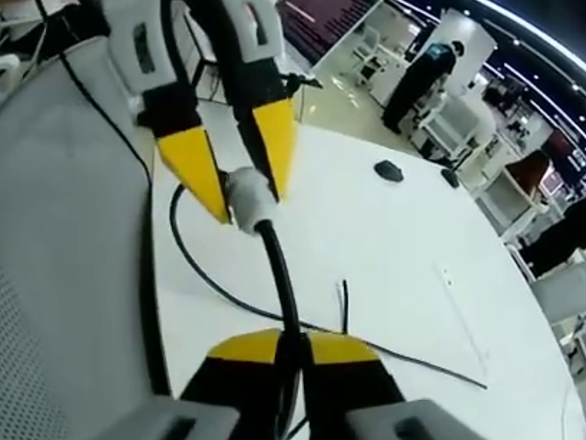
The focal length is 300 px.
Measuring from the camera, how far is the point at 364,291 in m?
0.479

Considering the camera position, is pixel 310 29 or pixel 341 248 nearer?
pixel 341 248

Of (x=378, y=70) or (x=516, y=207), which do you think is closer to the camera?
(x=516, y=207)

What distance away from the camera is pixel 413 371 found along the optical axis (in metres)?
0.408

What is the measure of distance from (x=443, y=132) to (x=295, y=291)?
287.6cm

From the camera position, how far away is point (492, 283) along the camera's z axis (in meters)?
0.720

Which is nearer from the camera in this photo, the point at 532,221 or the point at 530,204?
the point at 530,204

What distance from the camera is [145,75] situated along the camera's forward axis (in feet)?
0.343

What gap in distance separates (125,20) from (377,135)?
3296 mm

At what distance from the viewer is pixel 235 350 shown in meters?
0.092

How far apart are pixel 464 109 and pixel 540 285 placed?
192.8 centimetres

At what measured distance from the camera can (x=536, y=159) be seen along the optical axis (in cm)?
182.1

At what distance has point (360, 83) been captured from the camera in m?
4.264

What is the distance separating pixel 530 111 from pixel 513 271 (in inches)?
221.53

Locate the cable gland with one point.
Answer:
(244,197)

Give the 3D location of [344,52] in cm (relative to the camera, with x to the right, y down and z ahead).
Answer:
(84.5, -273.3, 435.4)

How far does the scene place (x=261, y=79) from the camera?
5.03 inches

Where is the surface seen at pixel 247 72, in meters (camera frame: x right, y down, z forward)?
(-0.021, -0.067, 0.125)
